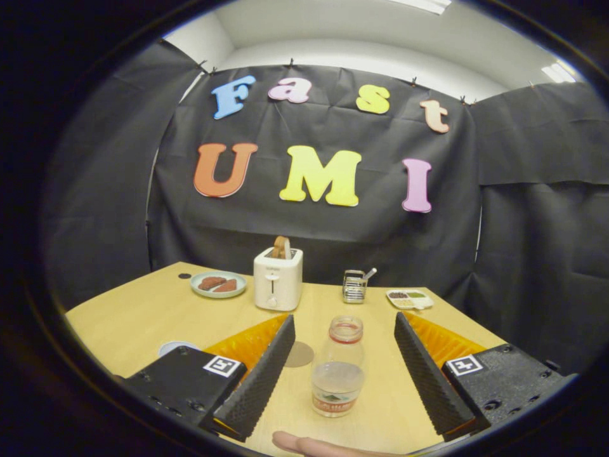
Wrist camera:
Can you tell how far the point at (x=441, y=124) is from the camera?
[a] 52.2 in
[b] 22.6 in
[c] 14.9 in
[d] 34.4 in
[d] 34.4 in
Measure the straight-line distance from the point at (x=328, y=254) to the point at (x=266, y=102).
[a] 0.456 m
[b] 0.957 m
[b] 0.957 m
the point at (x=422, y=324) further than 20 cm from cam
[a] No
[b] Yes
[a] No
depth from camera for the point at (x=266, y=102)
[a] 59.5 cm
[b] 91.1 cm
[b] 91.1 cm
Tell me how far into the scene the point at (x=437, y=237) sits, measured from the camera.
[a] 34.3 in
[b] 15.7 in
[a] 34.3 in
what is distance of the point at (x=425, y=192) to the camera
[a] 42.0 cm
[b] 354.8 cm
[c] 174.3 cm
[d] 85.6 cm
[d] 85.6 cm
